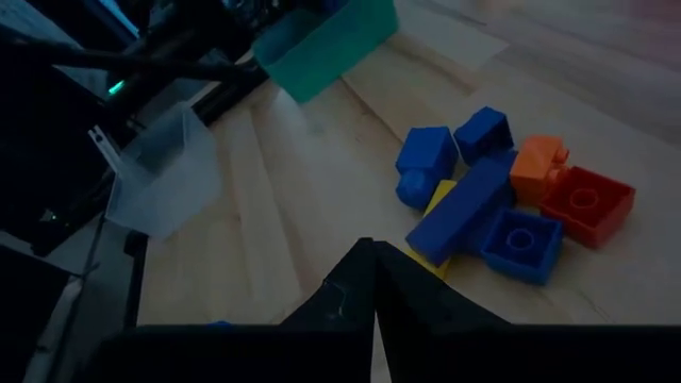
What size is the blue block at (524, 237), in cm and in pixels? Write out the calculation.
Actual size ≈ 3.5 cm
Opposite edges: (512, 276), (532, 215)
Size in pixels = √((532 - 512)² + (276 - 215)²) = 64 px
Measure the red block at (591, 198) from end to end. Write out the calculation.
Actual size ≈ 3.5 cm
Opposite edges: (567, 234), (605, 178)
Size in pixels = √((605 - 567)² + (234 - 178)²) = 68 px
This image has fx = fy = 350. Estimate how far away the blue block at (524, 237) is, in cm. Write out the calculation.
Depth = focal length × actual size / size in pixels = 350 × 3.5 / 64 = 19.1 cm
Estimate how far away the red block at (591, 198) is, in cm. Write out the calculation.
Depth = focal length × actual size / size in pixels = 350 × 3.5 / 68 = 18.0 cm
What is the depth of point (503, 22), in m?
0.340
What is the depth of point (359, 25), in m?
0.414
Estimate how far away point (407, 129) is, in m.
0.322
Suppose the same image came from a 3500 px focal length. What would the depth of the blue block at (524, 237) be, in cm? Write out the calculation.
Depth = focal length × actual size / size in pixels = 3500 × 3.5 / 64 = 191.4 cm
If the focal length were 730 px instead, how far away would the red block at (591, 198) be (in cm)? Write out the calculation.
Depth = focal length × actual size / size in pixels = 730 × 3.5 / 68 = 37.6 cm
